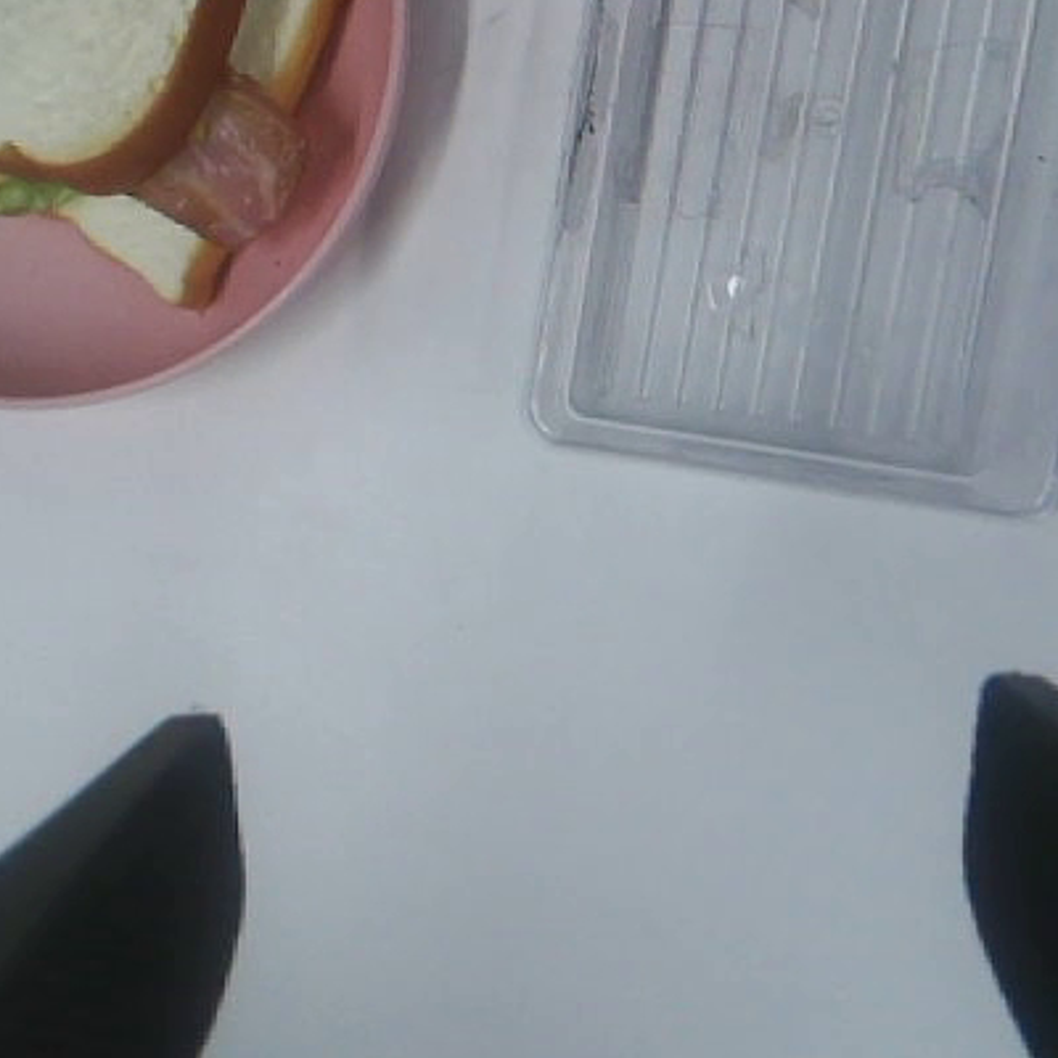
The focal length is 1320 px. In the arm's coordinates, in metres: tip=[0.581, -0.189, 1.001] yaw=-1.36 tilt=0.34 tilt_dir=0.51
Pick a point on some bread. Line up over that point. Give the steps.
Bread: at (27, 17)
Spot straight below the gripper: (649, 529)
Error right in the image ≈ -0.147 m
Error up in the image ≈ 0.125 m
Image right, in the arm's axes = (cos(yaw), sin(yaw)) = (cos(-1.36), sin(-1.36)) = (0.209, -0.978)
Image up, in the arm's axes = (-sin(yaw), cos(yaw)) = (0.978, 0.209)
Move = error right * image right + error up * image up = -0.147 * (0.209, -0.978) + 0.125 * (0.978, 0.209) = (0.092, 0.170) m
Goal = tip + move = (0.581, -0.189) + (0.092, 0.170) = (0.673, -0.019) m
Distance to move = sqrt(0.092^2 + 0.170^2) = 0.193 m
Lined up already (within 0.02 m)? 0.193 >= 0.02, so no
